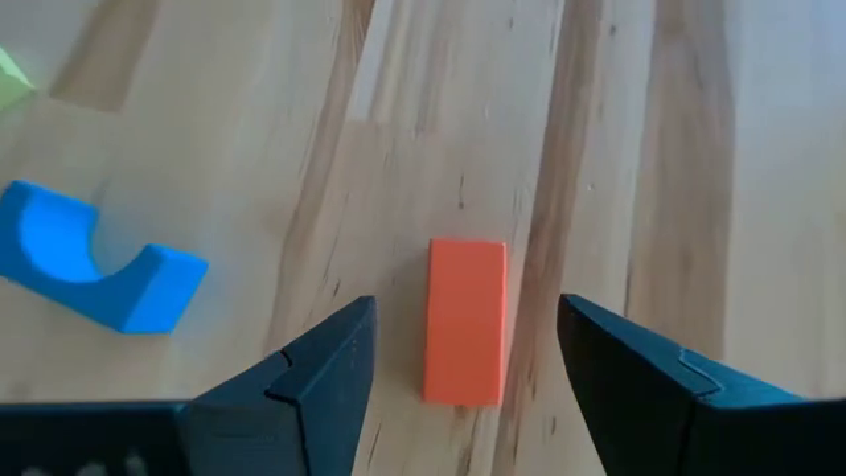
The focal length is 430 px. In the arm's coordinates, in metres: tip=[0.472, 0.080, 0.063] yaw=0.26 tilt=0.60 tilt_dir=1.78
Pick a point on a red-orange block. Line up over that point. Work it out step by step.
Red-orange block: at (465, 319)
Where the gripper would land: (455, 321)
Offset right in the image ≈ 0.004 m
Offset up in the image ≈ 0.001 m
Image right, in the arm's axes = (cos(yaw), sin(yaw)) = (cos(0.26), sin(0.26)) = (0.966, 0.257)
Image up, in the arm's axes = (-sin(yaw), cos(yaw)) = (-0.257, 0.966)
Move = offset right × image right + offset up × image up = 0.004 × (0.966, 0.257) + 0.001 × (-0.257, 0.966) = (0.004, 0.002) m
New position = tip + move = (0.472, 0.080) + (0.004, 0.002) = (0.476, 0.082) m
Distance to move = √(0.004² + 0.002²) = 0.004 m
Lined up already (within 0.02 m)? 0.004 < 0.02, so yes
